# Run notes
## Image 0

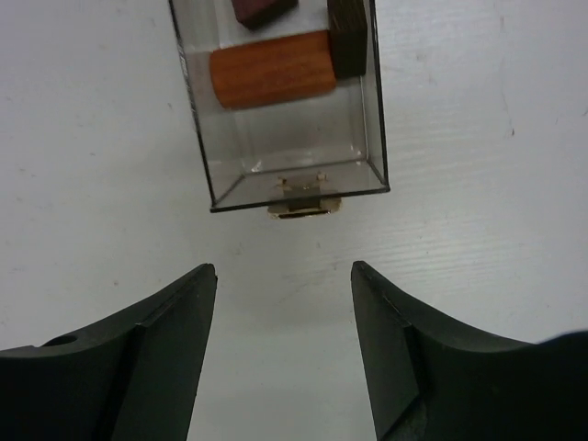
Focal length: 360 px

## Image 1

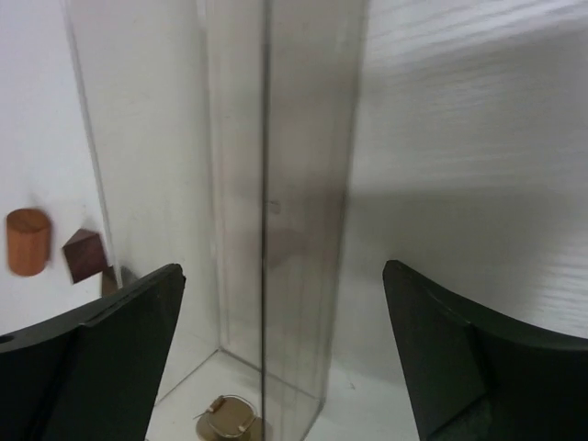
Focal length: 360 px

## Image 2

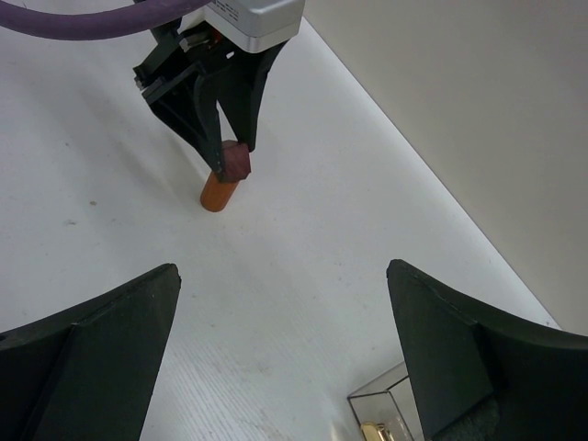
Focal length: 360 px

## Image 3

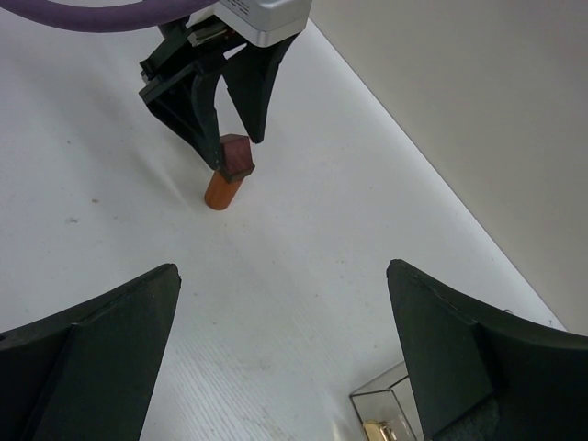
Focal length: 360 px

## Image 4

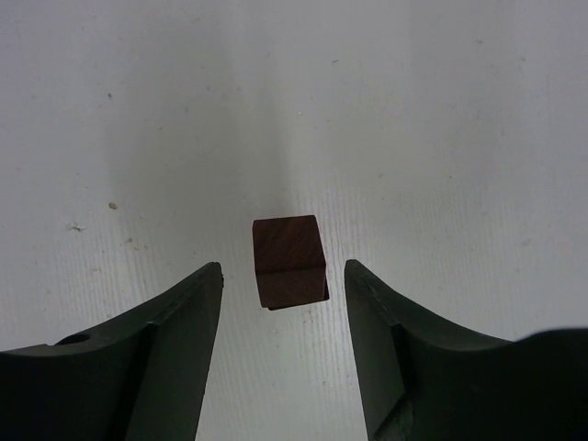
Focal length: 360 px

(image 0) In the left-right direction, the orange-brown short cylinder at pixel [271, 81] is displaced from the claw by 0.006 m to the left.
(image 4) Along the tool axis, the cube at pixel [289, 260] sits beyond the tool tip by 0.006 m.
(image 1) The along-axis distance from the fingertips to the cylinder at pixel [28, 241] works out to 0.100 m.
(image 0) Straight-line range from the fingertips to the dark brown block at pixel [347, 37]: 0.106 m.
